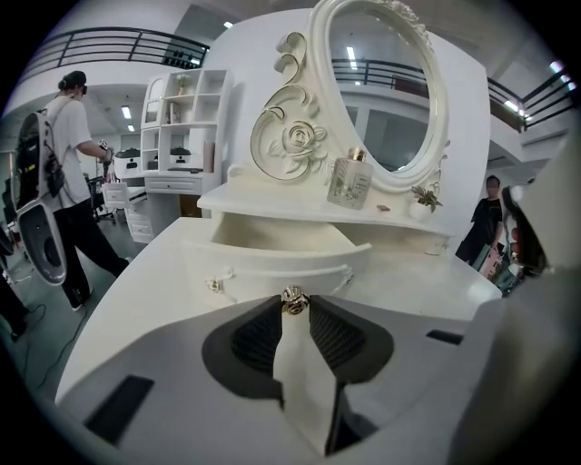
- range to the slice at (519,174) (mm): Not in this picture
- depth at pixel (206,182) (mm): 1103
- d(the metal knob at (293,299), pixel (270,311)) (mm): 23
